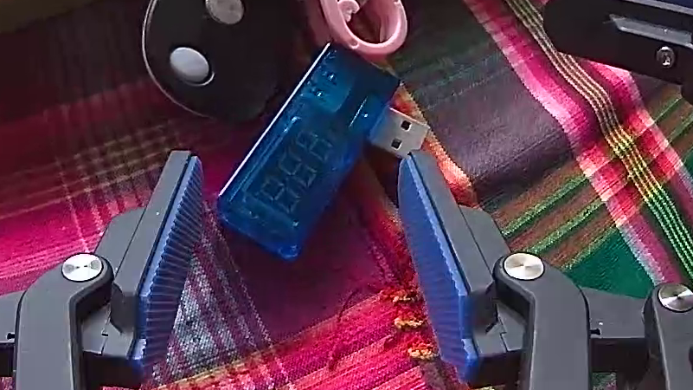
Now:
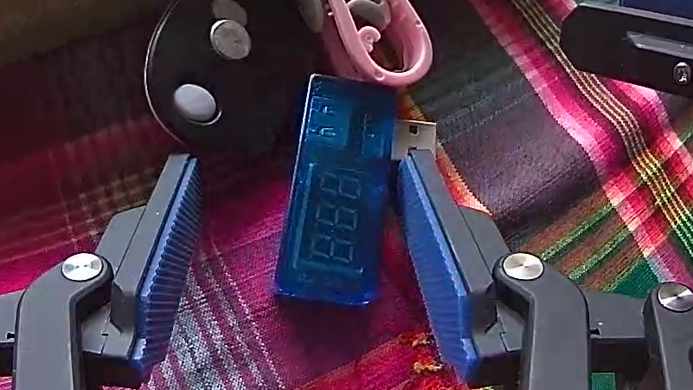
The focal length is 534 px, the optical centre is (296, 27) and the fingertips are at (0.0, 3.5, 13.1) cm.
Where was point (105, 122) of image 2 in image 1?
[101, 85]
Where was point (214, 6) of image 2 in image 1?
out of view
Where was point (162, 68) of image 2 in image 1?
[158, 32]
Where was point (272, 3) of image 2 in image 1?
out of view
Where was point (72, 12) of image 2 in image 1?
out of view
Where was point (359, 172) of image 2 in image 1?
[346, 141]
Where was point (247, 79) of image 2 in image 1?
[239, 44]
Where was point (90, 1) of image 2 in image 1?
out of view
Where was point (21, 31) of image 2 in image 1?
out of view
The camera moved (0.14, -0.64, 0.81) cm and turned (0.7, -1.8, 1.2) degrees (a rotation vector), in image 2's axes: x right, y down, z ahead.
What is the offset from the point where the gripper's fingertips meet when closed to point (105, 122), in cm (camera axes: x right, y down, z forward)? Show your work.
Match in image 1: (101, 85)
Lens distortion: too large to triangulate
Estimated depth: about 13.5 cm
Right of the camera: about -5.1 cm
Down from the camera: about 2.6 cm
From the fingertips = (right, down, depth) - fingertips = (-5.1, 2.6, 13.5) - (0.0, 3.5, 13.1) = (-5.1, -0.9, 0.4) cm
Would the fingertips close on that exact spot? no
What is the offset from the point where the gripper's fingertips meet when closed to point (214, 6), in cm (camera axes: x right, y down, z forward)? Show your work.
Match in image 1: out of view, so can't triangulate
Estimated depth: about 13.1 cm
Right of the camera = (x - centre x) * depth / focal length = (214 - 296) * 13.1 / 534 = -2.0 cm
Down from the camera = (y - centre y) * depth / focal length = (6 - 27) * 13.1 / 534 = -0.5 cm
From the fingertips = (right, down, depth) - fingertips = (-2.0, -0.5, 13.1) - (0.0, 3.5, 13.1) = (-2.0, -4.0, 0.0) cm
Would the fingertips close on that exact spot? no
